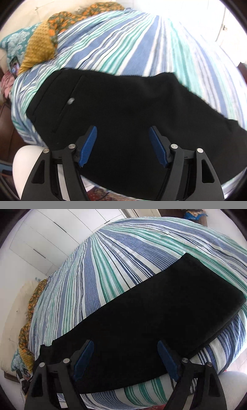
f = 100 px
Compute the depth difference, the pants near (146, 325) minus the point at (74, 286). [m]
I'd say -0.232 meters.
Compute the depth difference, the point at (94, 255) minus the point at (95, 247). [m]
I'd say -0.063 meters.
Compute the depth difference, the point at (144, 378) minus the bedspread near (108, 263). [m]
I'd say -0.179 meters.
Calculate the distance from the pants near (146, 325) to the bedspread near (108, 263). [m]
Straight line: 0.253 meters.
